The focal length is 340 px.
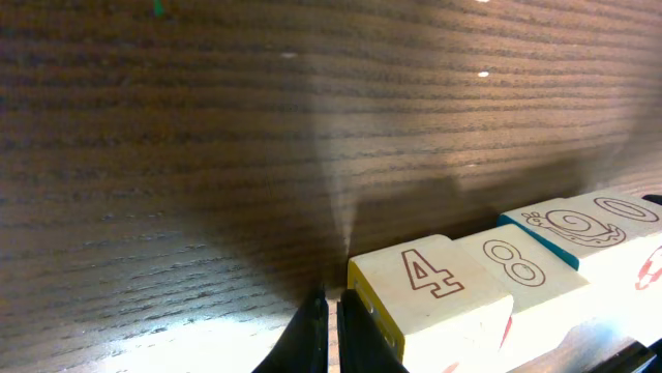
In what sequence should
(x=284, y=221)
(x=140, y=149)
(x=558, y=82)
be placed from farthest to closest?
(x=558, y=82) → (x=284, y=221) → (x=140, y=149)

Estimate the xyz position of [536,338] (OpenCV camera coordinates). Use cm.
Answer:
(6.0, 4.5, 9.8)

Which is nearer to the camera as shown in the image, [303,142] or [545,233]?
[303,142]

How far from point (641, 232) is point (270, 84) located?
125 millimetres

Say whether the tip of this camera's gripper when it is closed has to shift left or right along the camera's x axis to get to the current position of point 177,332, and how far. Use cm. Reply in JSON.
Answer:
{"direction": "left", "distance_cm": 3.6}

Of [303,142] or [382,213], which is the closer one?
[303,142]

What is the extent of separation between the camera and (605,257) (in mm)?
101

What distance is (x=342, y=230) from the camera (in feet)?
0.29

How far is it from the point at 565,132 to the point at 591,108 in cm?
1.3

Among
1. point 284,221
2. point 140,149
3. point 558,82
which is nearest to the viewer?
point 140,149

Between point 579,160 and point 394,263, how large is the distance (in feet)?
0.31

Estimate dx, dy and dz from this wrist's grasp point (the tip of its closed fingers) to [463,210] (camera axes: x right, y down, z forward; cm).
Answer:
(4.3, -2.6, 1.4)

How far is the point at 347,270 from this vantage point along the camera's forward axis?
97 millimetres

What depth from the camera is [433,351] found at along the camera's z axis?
79 millimetres

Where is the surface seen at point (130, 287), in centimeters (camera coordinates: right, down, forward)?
(-4.2, 2.0, 6.8)

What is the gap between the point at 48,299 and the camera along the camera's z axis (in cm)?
6.1

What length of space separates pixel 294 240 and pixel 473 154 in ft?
0.19

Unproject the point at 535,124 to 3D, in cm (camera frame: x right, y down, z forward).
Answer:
(6.4, -2.0, 10.5)

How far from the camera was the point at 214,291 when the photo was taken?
0.08 metres

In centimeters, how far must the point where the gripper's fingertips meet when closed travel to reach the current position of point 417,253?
2.9

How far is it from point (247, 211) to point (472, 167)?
68mm

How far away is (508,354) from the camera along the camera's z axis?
9.6 cm

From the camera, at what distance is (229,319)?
8.5 centimetres

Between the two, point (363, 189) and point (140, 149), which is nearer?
point (140, 149)

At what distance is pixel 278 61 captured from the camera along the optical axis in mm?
60

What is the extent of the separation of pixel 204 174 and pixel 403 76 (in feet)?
0.15

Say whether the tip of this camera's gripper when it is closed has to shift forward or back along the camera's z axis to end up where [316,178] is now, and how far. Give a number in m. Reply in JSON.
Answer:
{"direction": "back", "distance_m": 0.019}
